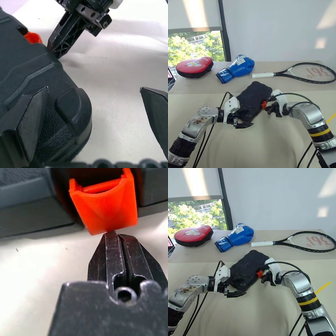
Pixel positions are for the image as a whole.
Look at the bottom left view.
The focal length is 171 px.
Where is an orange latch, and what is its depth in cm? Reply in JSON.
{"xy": [103, 205], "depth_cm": 7.2}
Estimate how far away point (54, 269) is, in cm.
11.7
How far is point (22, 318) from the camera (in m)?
0.115
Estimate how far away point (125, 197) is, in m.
0.072
